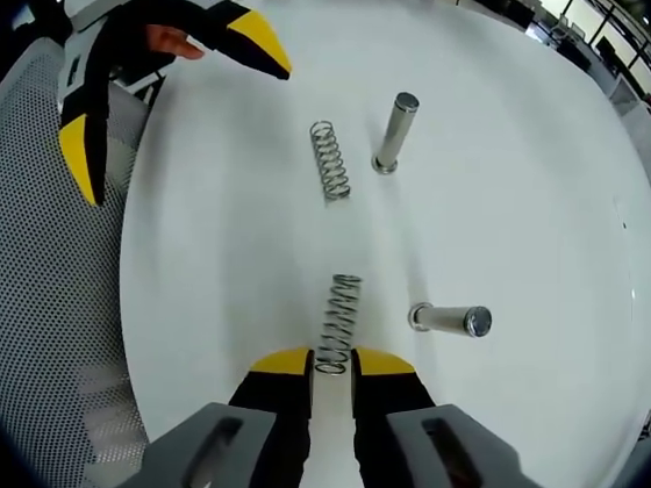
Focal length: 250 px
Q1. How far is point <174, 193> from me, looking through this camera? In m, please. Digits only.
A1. 0.147

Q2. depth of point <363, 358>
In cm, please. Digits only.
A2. 9.8

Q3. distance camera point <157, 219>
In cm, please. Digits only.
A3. 14.3

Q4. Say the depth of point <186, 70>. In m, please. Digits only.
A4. 0.188

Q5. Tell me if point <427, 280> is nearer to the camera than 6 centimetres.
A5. No.

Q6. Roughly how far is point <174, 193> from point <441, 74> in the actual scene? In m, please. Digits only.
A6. 0.261

